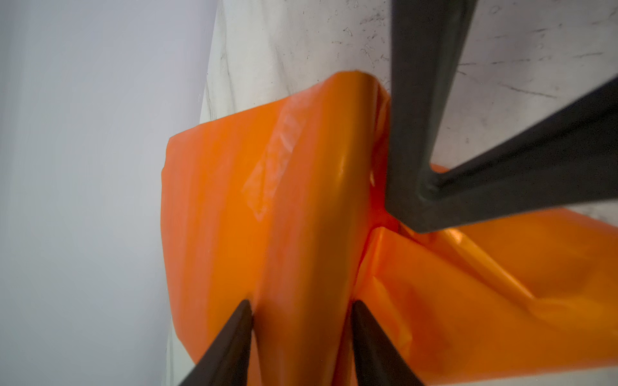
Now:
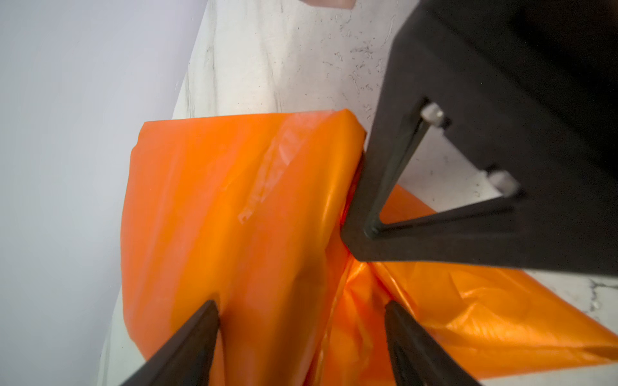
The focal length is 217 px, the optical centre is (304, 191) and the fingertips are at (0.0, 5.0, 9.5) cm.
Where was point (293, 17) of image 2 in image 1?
[297, 3]
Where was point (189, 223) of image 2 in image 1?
[210, 225]
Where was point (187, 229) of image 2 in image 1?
[208, 232]
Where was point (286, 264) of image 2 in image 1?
[301, 257]
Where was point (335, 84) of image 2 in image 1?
[348, 63]
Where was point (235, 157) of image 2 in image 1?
[244, 153]
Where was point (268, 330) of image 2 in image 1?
[294, 329]
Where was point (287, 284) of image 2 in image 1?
[304, 279]
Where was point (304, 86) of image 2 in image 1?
[315, 72]
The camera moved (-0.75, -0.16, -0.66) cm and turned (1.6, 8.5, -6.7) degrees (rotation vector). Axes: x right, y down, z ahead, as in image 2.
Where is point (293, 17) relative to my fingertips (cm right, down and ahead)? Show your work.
Same point in image 1: (297, 3)
Lens distortion: small
Without the rotation = (297, 3) rotated by (-1.6, -8.5, 6.7) degrees = (287, 10)
Shift in y = 10 - 17 = -7 px, too small to triangulate
Depth by eye ~ 22.4 cm
Right of the camera ~ -1.1 cm
Down from the camera ~ -16.9 cm
Offset = (right, down, depth) - fingertips = (-1.1, -16.9, 22.4) - (0.0, 5.0, 9.5) = (-1.1, -21.9, 12.9) cm
Between the fingers? no
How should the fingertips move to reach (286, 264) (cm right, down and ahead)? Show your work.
Same point in image 1: (301, 257)
Lens distortion: small
Without the rotation = (301, 257) rotated by (-1.6, -8.5, 6.7) degrees = (260, 262)
Shift in x = 260 - 286 = -26 px
Pixels from centre = 260 - 304 = -44 px
Depth = (focal length * move right - pixels from centre * move ahead) / shift = (217 * (-0.75) - (-44) * (-0.66)) / (-26) = (-162.75 - 29.04) / (-26) = -191.79 / (-26) = 7.4 cm
Right of the camera ~ -0.6 cm
Down from the camera ~ 2.3 cm
Offset = (right, down, depth) - fingertips = (-0.6, 2.3, 7.4) - (0.0, 5.0, 9.5) = (-0.6, -2.7, -2.1) cm
Between the fingers? no
